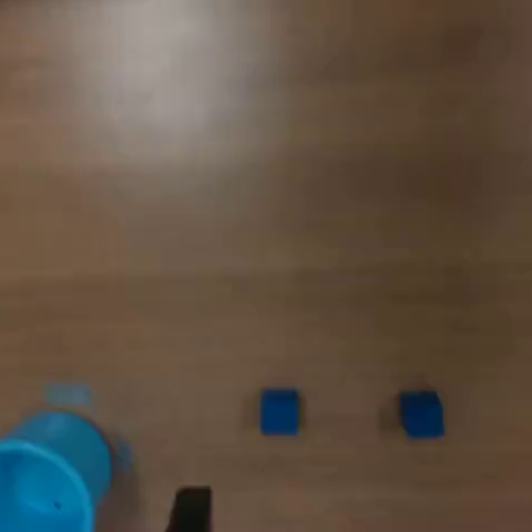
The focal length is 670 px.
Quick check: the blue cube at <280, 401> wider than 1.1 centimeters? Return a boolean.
true
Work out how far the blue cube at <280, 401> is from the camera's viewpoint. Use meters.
0.475
